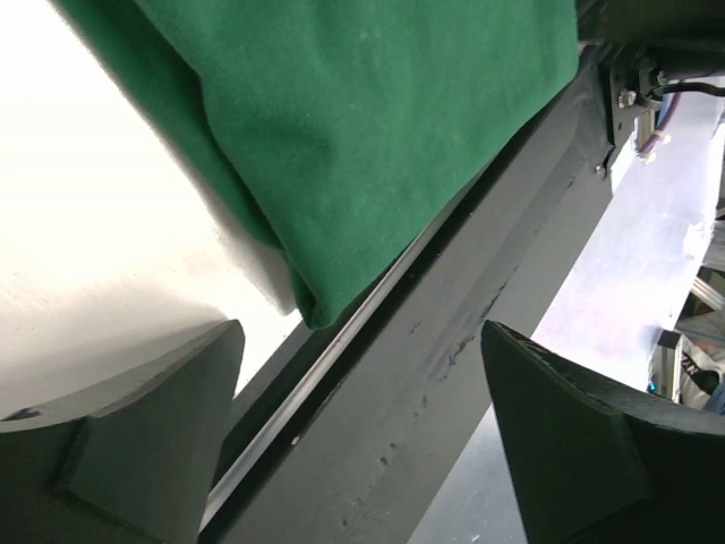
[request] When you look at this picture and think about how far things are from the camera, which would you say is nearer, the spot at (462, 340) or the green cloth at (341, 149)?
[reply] the green cloth at (341, 149)
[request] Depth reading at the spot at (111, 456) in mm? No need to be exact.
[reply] 77 mm
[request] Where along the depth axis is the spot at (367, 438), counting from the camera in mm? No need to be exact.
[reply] 213 mm
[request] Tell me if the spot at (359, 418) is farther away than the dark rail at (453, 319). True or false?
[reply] false
